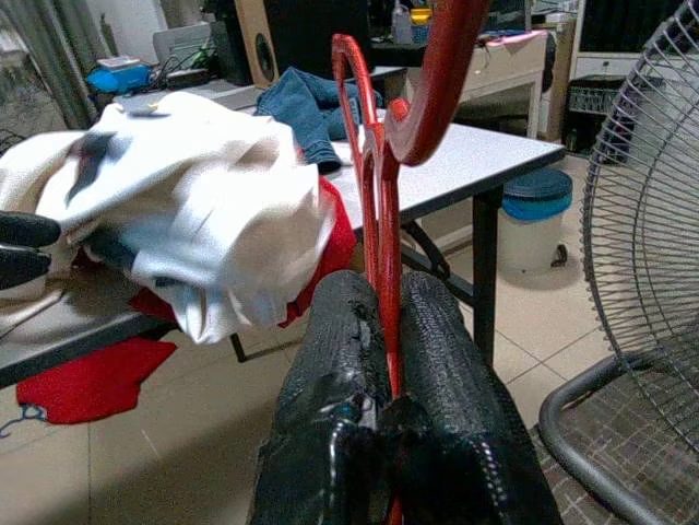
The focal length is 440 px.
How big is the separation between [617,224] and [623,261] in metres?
0.034

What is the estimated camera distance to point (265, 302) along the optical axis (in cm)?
33.8

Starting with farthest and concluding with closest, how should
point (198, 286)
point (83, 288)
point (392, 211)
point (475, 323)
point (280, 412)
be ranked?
point (475, 323), point (83, 288), point (198, 286), point (392, 211), point (280, 412)

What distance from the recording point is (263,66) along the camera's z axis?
3.953ft

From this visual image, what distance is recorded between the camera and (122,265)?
11.92 inches

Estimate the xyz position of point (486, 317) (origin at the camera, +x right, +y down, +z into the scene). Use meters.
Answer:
(0.221, 0.093, 0.692)

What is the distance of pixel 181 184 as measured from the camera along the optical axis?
0.958ft

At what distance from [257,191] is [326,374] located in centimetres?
27.6

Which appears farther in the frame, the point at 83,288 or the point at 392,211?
the point at 83,288

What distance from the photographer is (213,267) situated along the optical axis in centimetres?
29.5

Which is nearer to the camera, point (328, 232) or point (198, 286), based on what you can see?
point (198, 286)

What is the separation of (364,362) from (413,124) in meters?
0.034

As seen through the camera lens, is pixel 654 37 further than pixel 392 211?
Yes

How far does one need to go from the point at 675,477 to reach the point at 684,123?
375 millimetres

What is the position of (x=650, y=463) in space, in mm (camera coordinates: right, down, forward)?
(332, 222, 481)

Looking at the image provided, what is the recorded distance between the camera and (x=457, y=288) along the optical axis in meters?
0.714

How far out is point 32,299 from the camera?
36.5 cm

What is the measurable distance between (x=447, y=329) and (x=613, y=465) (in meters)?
0.543

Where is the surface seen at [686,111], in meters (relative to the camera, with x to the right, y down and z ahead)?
(0.240, -0.103, 0.310)

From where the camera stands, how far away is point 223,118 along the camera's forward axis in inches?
17.09

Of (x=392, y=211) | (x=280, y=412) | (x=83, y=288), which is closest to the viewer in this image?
(x=280, y=412)

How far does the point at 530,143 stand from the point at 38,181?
0.509 metres

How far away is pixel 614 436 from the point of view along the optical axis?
509 mm
